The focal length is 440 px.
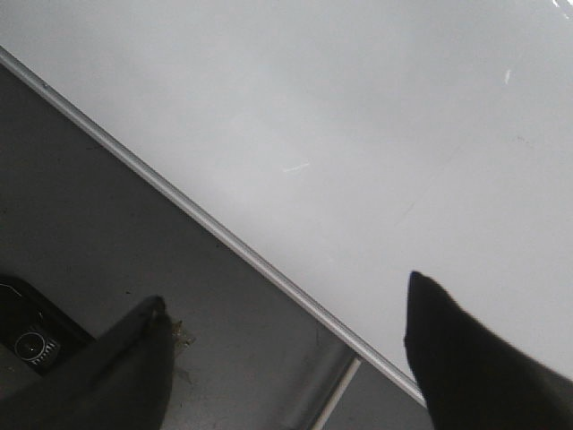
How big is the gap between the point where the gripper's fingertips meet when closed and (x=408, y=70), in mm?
253

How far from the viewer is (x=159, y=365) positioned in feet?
0.336

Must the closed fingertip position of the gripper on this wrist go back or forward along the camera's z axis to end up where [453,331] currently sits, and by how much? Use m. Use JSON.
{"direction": "back", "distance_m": 0.028}

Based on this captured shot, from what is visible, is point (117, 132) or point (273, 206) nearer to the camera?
point (273, 206)

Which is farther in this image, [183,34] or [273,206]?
[273,206]

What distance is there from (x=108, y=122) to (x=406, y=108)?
29.5 cm

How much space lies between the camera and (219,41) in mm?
365

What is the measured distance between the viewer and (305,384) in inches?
44.93

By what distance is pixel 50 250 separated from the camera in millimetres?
1068

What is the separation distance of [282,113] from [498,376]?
1.046 ft

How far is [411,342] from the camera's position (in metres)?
0.113

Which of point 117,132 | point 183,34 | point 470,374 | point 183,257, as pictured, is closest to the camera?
point 470,374

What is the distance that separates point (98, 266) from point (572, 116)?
3.427 ft

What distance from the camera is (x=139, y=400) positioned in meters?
0.091

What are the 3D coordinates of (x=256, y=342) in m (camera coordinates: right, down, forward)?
(-0.070, 0.355, 1.139)

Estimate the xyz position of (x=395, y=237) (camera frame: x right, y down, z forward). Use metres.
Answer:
(0.097, 0.029, 0.383)

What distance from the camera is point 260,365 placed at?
112.6cm

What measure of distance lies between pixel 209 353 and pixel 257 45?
914mm

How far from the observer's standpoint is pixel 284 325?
3.831 feet

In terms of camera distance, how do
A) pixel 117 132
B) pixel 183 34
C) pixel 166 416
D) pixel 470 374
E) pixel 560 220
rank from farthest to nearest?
1. pixel 166 416
2. pixel 117 132
3. pixel 183 34
4. pixel 560 220
5. pixel 470 374

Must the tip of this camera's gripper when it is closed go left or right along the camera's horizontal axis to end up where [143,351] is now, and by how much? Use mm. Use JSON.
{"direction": "left", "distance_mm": 32}

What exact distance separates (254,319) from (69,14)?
891 mm

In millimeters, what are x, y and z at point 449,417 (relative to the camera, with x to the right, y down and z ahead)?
(34, 44, 92)

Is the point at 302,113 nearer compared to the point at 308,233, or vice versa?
the point at 302,113

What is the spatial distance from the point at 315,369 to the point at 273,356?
0.118 metres

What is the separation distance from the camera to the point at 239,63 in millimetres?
367

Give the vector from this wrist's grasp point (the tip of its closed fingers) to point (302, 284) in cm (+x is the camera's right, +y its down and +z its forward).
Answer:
(1.6, 4.9, 33.1)
